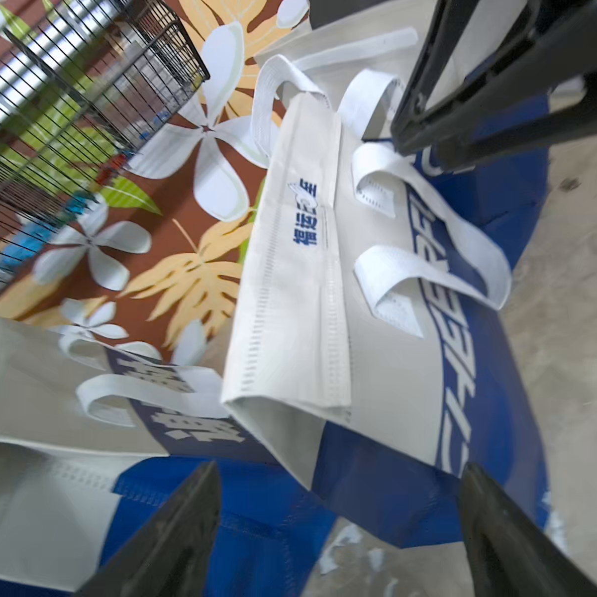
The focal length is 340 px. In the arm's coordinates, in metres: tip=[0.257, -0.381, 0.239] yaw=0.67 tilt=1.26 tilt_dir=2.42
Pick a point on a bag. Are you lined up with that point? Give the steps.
Bag: at (372, 380)
Where the gripper would land if it went straight down: (497, 567)
Gap right in the picture ≈ 0.010 m (as if seen from straight overhead; perspective puts the point's pixel left of the landing spot)
Gap up in the picture ≈ 0.029 m
Picture right, in the arm's axes = (cos(yaw), sin(yaw)) = (cos(0.67), sin(0.67)) = (0.784, 0.621)
Picture up, in the arm's axes = (-sin(yaw), cos(yaw)) = (-0.621, 0.784)
Move = gap right × picture right + gap up × picture up = 0.010 × (0.784, 0.621) + 0.029 × (-0.621, 0.784) = (-0.010, 0.029) m
New position = tip + move = (0.257, -0.381) + (-0.010, 0.029) = (0.247, -0.352) m
Length of the move = √((-0.010)² + 0.029²) = 0.031 m
Lined up (within 0.02 m)? 0.031 ≥ 0.02, so no
